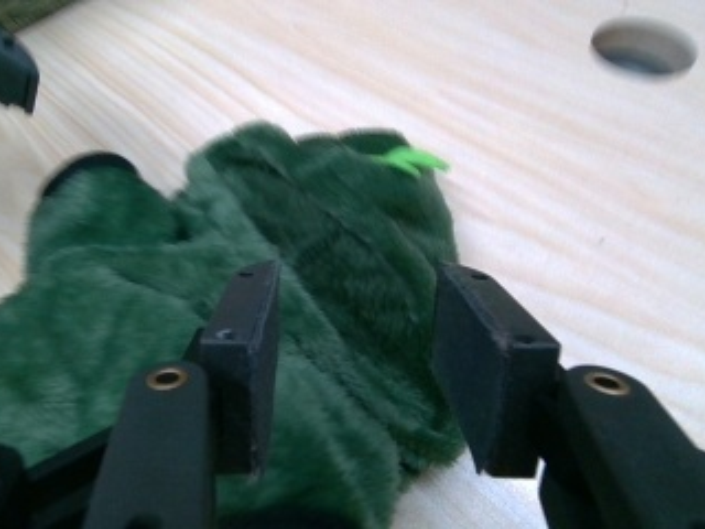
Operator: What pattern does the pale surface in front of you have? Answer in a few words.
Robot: Streaky wood grain
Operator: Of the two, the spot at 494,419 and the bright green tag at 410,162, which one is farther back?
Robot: the bright green tag at 410,162
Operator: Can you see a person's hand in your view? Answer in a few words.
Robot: No, no hand is visible.
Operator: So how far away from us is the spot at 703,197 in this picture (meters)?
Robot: 0.208 metres
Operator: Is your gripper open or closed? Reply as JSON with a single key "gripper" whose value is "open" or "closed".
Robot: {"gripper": "open"}
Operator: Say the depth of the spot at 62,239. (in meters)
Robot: 0.153 metres
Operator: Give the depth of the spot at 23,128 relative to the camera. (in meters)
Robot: 0.233 metres
